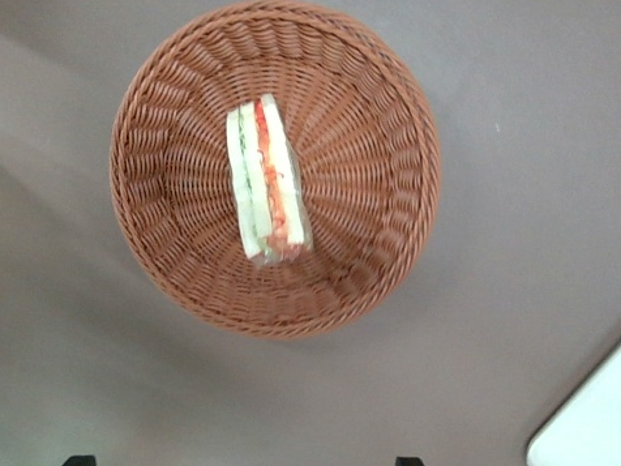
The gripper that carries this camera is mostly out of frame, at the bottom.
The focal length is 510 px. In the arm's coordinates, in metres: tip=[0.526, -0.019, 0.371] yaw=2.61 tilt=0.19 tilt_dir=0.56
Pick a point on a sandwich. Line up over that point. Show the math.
Sandwich: at (264, 180)
Spot straight below the gripper: (305, 233)
Error right in the image ~ -0.028 m
Error up in the image ~ 0.062 m
Image right, in the arm's axes = (cos(yaw), sin(yaw)) = (cos(2.61), sin(2.61)) = (-0.862, 0.507)
Image up, in the arm's axes = (-sin(yaw), cos(yaw)) = (-0.507, -0.862)
Move = error right * image right + error up * image up = -0.028 * (-0.862, 0.507) + 0.062 * (-0.507, -0.862) = (-0.007, -0.068) m
Target = tip + move = (0.526, -0.019) + (-0.007, -0.068) = (0.519, -0.087) m
Length of the move = sqrt((-0.007)**2 + (-0.068)**2) = 0.068 m
Already lined up (within 0.02 m)? 0.068 >= 0.02, so no
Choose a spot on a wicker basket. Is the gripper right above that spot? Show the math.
Wicker basket: at (375, 231)
Spot straight below the gripper: (305, 233)
Error right in the image ~ 0.070 m
Error up in the image ~ 0.004 m
Image right, in the arm's axes = (cos(yaw), sin(yaw)) = (cos(2.61), sin(2.61)) = (-0.862, 0.507)
Image up, in the arm's axes = (-sin(yaw), cos(yaw)) = (-0.507, -0.862)
Move = error right * image right + error up * image up = 0.070 * (-0.862, 0.507) + 0.004 * (-0.507, -0.862) = (-0.062, 0.032) m
Target = tip + move = (0.526, -0.019) + (-0.062, 0.032) = (0.464, 0.013) m
Length of the move = sqrt((-0.062)**2 + 0.032**2) = 0.070 m
Lined up (within 0.02 m)? 0.070 >= 0.02, so no
